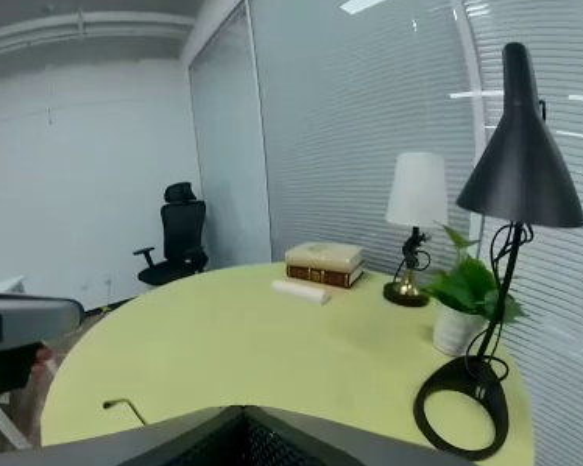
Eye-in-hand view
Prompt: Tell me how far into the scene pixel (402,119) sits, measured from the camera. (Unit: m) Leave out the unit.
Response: 0.83

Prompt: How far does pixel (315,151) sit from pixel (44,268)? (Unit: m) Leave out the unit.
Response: 2.55

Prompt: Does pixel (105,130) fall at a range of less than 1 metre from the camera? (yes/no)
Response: No

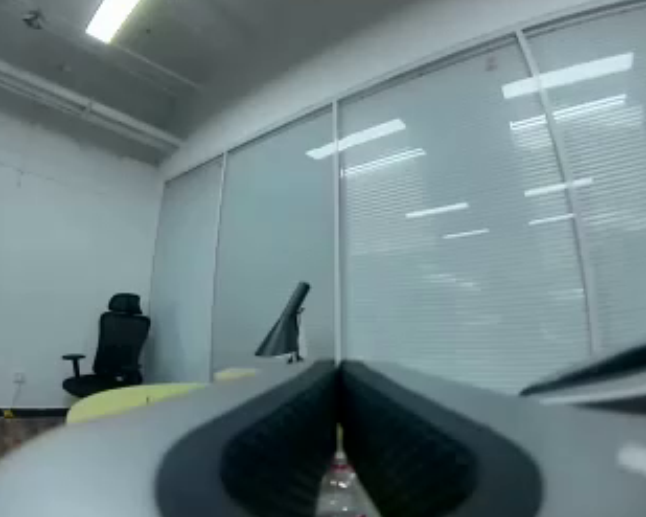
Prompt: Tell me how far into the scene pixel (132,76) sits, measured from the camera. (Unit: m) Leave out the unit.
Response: 2.77

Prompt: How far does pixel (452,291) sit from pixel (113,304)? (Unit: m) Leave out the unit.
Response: 2.88

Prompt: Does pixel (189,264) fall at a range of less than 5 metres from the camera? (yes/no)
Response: Yes

